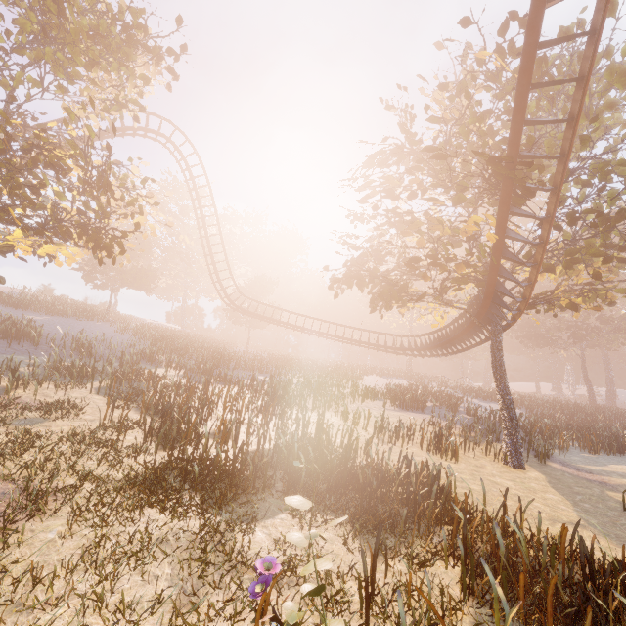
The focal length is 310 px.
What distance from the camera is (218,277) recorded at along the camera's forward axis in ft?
102

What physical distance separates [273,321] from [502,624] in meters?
30.0

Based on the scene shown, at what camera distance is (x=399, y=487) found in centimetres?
987

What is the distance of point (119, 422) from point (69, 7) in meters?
13.6

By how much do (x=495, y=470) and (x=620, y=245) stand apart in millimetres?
10228

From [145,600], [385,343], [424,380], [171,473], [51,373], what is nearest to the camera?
[145,600]

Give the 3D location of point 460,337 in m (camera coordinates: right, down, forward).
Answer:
(10.13, 1.72, 21.53)

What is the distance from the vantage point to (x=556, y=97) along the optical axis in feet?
42.5

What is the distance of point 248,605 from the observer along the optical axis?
4879 millimetres

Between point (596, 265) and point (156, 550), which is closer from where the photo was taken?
point (156, 550)

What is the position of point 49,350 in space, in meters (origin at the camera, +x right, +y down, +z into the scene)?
(-15.76, 2.25, 18.72)

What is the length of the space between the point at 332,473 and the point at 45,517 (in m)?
6.90

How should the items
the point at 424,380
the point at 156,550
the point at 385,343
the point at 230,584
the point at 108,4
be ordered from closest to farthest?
the point at 230,584, the point at 156,550, the point at 108,4, the point at 385,343, the point at 424,380

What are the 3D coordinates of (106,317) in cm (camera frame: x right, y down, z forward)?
(-2557, 54, 3869)

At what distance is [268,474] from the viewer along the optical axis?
8.84 metres

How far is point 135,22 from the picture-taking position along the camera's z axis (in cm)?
1139

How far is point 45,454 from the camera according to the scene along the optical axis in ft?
26.8

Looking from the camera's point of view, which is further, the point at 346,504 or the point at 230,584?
the point at 346,504

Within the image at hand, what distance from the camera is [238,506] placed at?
7.16 meters

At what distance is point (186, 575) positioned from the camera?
17.7 feet

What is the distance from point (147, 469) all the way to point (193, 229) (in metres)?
48.3

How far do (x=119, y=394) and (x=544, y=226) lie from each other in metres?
17.7

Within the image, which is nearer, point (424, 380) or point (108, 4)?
point (108, 4)
